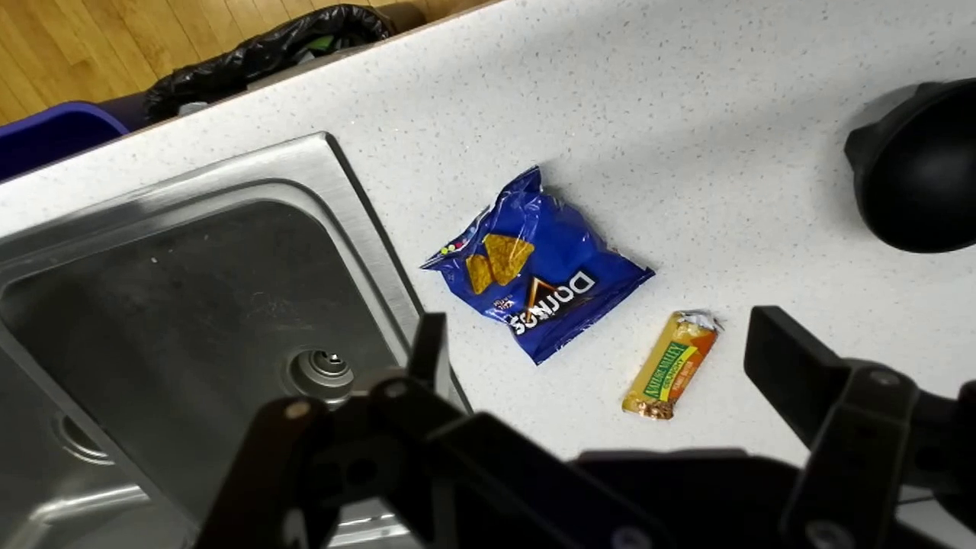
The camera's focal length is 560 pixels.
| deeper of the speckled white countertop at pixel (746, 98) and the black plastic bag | The black plastic bag. |
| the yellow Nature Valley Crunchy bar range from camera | 19.9 inches. |
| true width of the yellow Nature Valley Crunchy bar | 1.7 inches. |
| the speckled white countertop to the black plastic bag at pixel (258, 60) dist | 27.1 inches. |
